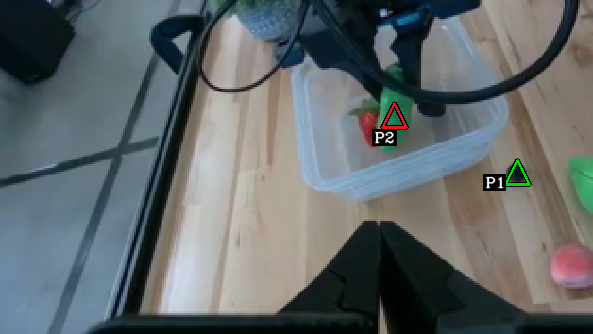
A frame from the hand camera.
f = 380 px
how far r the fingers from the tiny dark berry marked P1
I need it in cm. 23.9
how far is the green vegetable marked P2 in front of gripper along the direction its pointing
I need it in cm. 23.4
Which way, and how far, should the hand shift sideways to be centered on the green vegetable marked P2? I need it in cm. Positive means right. 2.8
